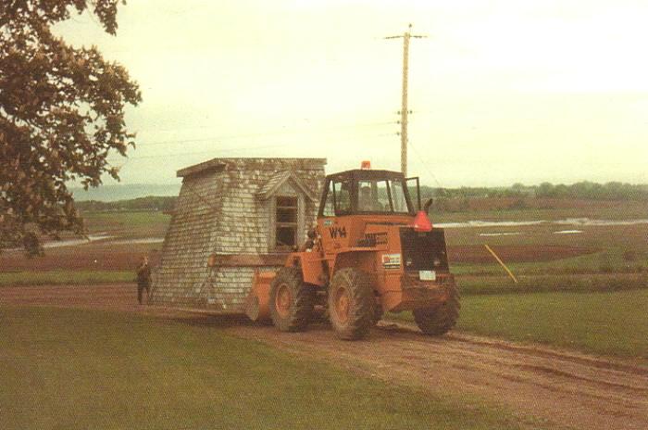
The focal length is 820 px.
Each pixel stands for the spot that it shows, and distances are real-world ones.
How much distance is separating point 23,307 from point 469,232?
185ft

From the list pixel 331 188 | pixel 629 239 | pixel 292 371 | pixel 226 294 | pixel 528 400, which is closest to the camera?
pixel 528 400

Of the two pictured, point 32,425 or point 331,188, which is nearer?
point 32,425

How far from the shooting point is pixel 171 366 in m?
13.5

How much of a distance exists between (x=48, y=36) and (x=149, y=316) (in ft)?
35.1

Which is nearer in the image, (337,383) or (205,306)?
(337,383)

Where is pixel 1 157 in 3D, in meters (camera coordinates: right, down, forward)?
(-6.94, -1.24, 17.56)

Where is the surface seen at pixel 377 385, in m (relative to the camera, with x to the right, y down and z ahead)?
(0.79, 2.55, 12.20)

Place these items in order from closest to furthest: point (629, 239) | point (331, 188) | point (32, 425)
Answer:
1. point (32, 425)
2. point (331, 188)
3. point (629, 239)

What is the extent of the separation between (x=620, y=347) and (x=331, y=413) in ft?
28.6

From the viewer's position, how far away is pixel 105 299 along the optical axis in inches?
1526

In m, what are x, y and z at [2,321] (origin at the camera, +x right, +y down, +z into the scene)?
(-8.33, 2.74, 21.14)

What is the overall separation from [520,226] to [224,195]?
52.5 metres

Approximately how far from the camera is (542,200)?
7825 cm

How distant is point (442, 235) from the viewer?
18.8 metres

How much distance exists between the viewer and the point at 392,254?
18391 mm

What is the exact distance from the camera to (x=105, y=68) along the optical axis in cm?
1920

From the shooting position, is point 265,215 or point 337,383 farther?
point 265,215

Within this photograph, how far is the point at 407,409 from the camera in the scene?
10516 mm

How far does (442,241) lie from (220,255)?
8.35m

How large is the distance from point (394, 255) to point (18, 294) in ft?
106

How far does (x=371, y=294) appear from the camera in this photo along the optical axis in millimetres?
18391

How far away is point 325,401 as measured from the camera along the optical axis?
35.8 feet
